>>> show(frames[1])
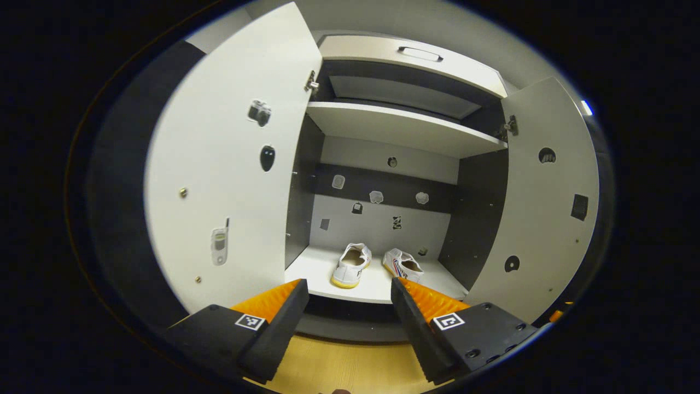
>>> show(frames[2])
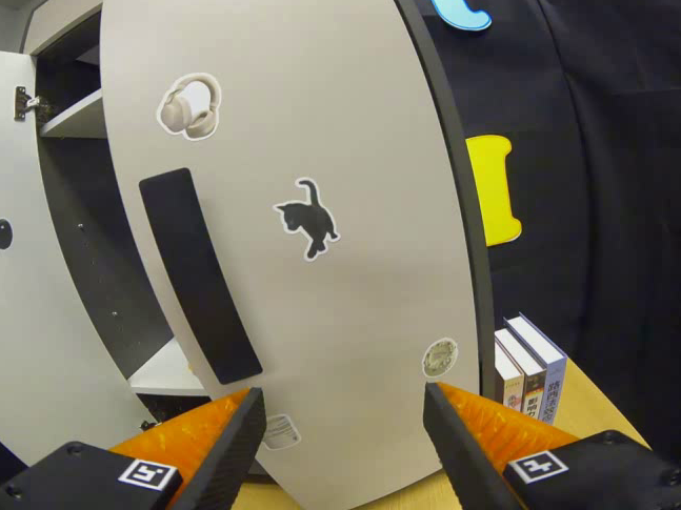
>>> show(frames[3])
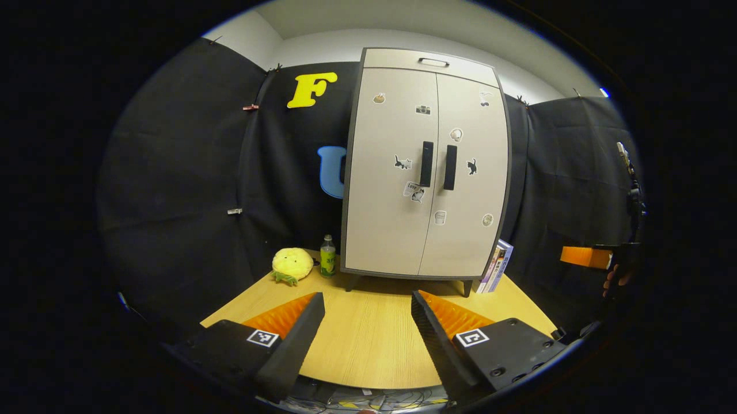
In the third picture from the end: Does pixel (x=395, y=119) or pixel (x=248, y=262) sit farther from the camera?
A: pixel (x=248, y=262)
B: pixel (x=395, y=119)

B

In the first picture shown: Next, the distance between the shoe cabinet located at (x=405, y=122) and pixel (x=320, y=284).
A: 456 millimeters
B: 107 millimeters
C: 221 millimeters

A

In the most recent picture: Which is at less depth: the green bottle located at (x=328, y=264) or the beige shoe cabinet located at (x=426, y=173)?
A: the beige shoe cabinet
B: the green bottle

A

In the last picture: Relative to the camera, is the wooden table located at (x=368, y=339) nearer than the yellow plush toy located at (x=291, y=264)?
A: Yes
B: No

A

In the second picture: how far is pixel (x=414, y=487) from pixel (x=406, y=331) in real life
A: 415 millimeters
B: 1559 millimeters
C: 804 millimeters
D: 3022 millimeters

A

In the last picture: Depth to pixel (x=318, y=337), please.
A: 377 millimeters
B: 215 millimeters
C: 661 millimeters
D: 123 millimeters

A

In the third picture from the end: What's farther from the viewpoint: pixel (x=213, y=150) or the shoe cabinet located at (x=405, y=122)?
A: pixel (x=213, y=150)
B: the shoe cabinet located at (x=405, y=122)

B

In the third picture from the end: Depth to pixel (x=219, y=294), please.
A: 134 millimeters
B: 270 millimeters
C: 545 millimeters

A

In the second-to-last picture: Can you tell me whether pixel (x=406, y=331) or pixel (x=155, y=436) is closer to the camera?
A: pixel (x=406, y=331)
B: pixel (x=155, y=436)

B

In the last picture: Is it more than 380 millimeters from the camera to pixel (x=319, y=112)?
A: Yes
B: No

A

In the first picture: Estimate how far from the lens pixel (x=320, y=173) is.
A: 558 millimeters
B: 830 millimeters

A

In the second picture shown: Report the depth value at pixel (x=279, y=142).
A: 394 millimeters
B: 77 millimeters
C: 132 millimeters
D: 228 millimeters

D

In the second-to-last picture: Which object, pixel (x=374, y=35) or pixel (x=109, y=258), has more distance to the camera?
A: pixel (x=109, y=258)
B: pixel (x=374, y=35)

A

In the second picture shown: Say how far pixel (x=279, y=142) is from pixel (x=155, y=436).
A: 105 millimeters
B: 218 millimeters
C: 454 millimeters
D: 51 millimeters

B

